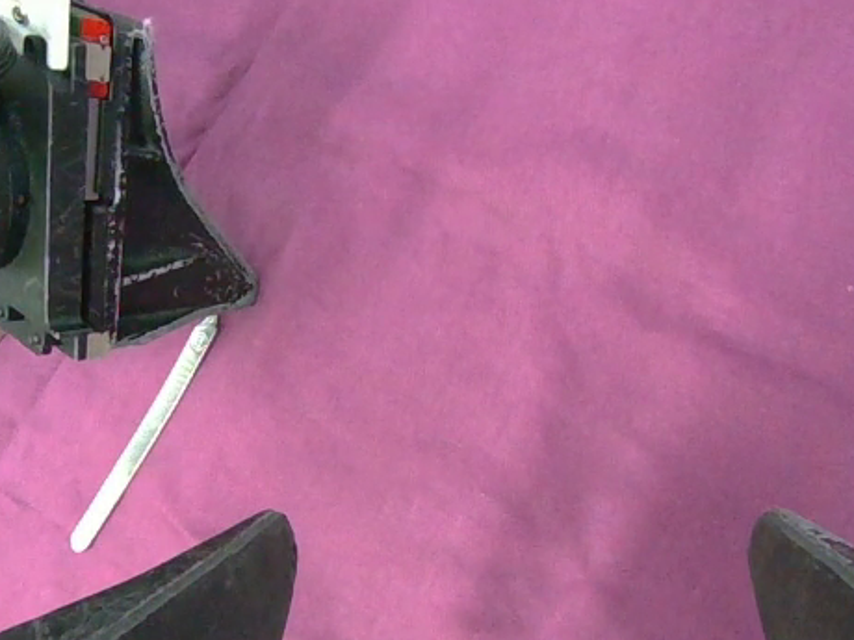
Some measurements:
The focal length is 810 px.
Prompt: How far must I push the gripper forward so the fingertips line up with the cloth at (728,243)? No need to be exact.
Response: ~7 in

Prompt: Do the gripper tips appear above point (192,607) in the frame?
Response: yes

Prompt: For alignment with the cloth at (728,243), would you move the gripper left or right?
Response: right

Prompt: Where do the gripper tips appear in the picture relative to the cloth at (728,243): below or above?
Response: below

